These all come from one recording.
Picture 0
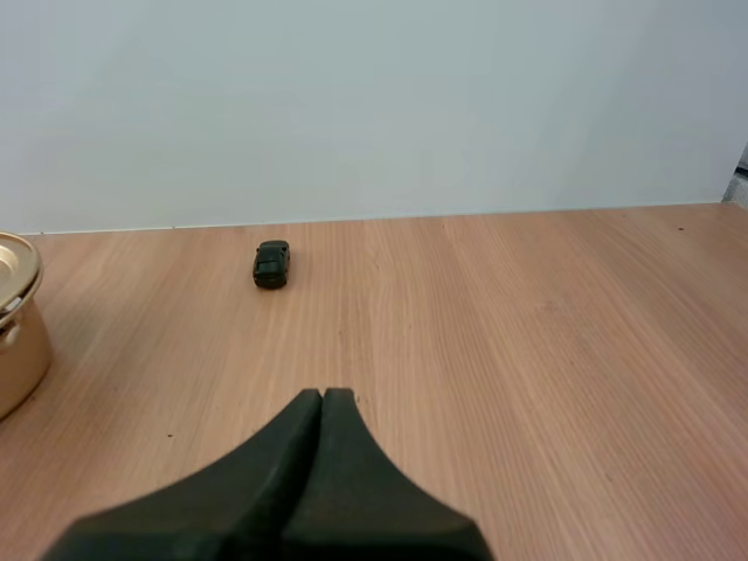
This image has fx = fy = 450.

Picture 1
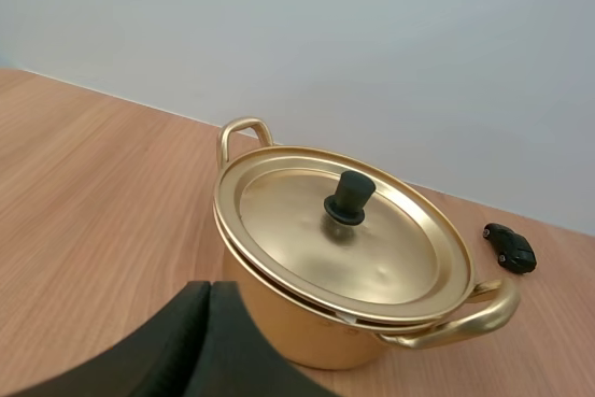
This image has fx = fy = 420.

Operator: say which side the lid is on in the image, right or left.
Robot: Right
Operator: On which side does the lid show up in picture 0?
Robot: Left
